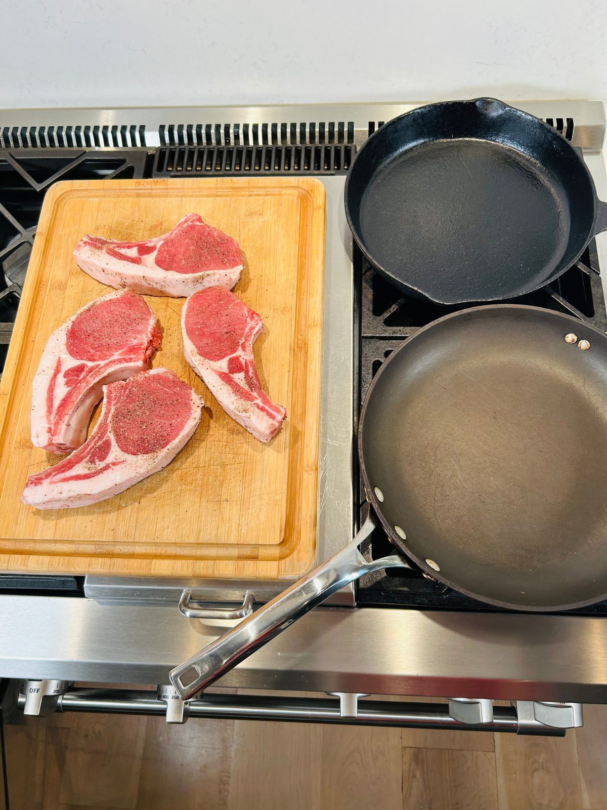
### how much behind the marbled red meat at (x=122, y=441) is the stove vent grate at (x=253, y=160)
Answer in millimetres.
155

### Which lies at the greater depth: the stove control knob at (x=558, y=714) or the surface at (x=214, y=24)?
surface at (x=214, y=24)

### How far apart, point to point, are the marbled red meat at (x=122, y=441) and the stove control knob at (x=558, y=714), in millimetres?
546

### Not the pixel distance, the real one: how far is the surface at (x=48, y=70) from the stove vent grate at (x=253, y=160), in millimetres?
299

### Distance of the surface at (x=48, y=70) from camera < 430 mm? Return a boolean.
False

### what depth is the surface at (x=250, y=528) at
Answer in millimetres.
743

